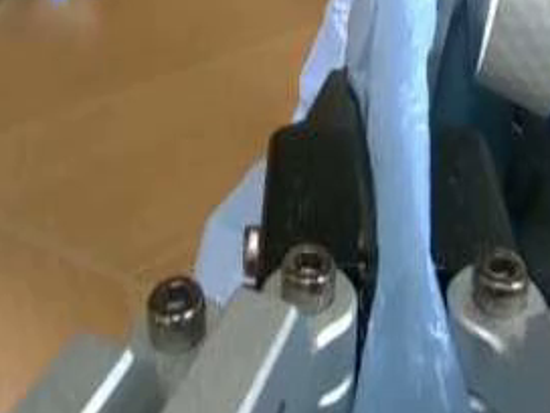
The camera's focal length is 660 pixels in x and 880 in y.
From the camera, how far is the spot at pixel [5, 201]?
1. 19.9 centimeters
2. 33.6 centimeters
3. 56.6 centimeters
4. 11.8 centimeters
3
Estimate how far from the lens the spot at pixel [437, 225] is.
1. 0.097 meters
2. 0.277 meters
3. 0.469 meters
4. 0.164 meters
1
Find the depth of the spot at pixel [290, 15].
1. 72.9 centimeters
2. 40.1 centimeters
1
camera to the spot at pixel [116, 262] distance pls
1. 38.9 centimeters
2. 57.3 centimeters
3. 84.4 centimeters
2
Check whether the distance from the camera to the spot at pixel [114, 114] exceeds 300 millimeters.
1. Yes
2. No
1
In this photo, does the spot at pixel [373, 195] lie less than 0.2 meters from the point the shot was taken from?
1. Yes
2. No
1
